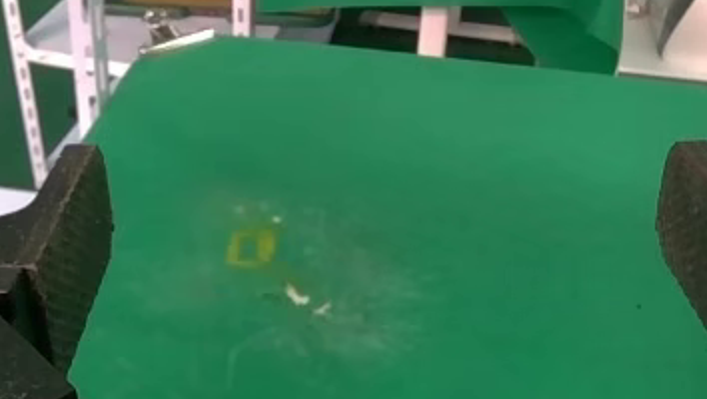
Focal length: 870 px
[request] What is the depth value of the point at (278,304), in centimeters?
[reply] 55.9 cm
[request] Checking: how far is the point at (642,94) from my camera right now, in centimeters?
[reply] 77.9 cm
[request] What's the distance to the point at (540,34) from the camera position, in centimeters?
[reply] 145.8 cm
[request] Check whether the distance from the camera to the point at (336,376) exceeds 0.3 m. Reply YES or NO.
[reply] YES
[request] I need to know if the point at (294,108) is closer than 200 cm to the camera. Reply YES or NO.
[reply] YES
